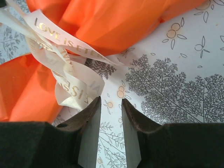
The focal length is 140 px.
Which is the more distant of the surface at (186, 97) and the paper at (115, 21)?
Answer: the surface at (186, 97)
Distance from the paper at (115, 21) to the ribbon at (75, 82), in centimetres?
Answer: 6.9 cm
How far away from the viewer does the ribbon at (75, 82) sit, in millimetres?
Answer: 134 mm
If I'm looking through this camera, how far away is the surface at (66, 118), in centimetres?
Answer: 25.6 cm
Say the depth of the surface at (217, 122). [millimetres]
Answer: 133 mm
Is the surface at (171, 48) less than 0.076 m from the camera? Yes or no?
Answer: no
